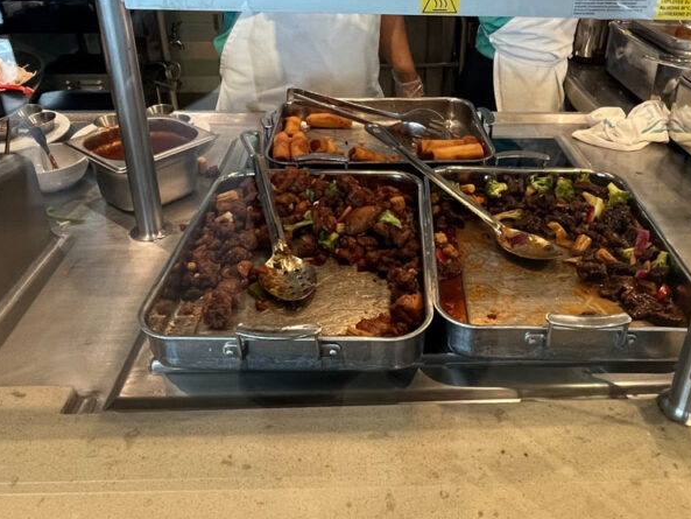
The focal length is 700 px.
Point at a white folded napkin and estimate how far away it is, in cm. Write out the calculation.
Position in the image: (626, 127)
Opposite edges: (573, 134), (668, 119)
Apparent span = √((668 − 573)² + (134 − 119)²) = 96 px
Physical span ≈ 16.3 cm
Depth = focal length × physical span / apparent span = 700 × 16.3 / 96 = 118.9 cm
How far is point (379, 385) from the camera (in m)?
0.69
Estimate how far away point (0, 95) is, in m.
0.82
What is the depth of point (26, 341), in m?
0.71
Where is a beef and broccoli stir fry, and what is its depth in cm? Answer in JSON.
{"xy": [582, 233], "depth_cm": 87.0}
